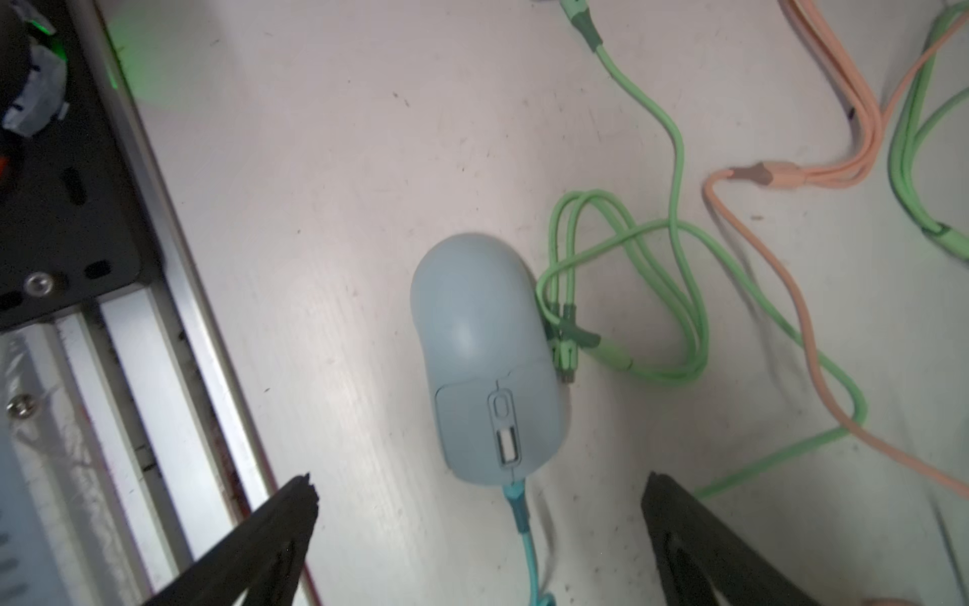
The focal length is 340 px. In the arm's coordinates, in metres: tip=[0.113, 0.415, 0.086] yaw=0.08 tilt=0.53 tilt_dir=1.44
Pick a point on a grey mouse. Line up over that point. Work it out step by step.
Grey mouse: at (492, 382)
Spot straight below the gripper: (470, 438)
Error right in the image ≈ 0.010 m
Error up in the image ≈ 0.020 m
Image right, in the arm's axes = (cos(yaw), sin(yaw)) = (cos(0.08), sin(0.08)) = (0.997, 0.080)
Image up, in the arm's axes = (-sin(yaw), cos(yaw)) = (-0.080, 0.997)
Move = error right · image right + error up · image up = 0.010 · (0.997, 0.080) + 0.020 · (-0.080, 0.997) = (0.008, 0.021) m
Goal = tip + move = (0.113, 0.415) + (0.008, 0.021) = (0.121, 0.436) m
Length of the move = √(0.008² + 0.021²) = 0.022 m
Lined up before the move (within 0.02 m)? 0.022 ≥ 0.02, so no
